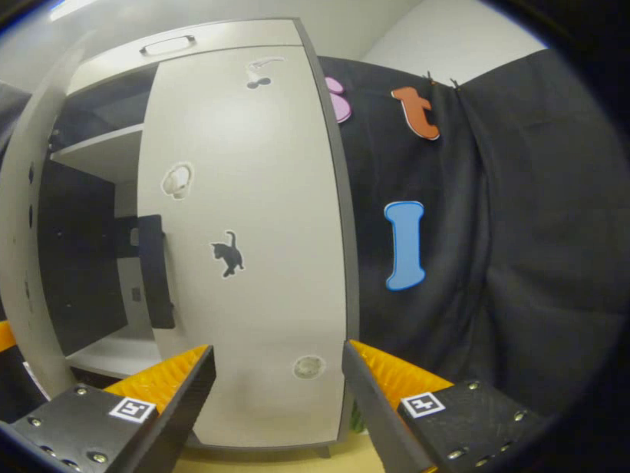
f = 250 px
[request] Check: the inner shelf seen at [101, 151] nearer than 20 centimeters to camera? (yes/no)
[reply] No.
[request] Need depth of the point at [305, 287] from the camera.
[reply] Around 28.2 centimeters.
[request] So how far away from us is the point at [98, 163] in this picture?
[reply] Around 33.7 centimeters.
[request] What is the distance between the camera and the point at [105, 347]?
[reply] Around 29.6 centimeters.
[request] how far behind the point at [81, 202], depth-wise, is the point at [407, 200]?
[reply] Around 36.9 centimeters.
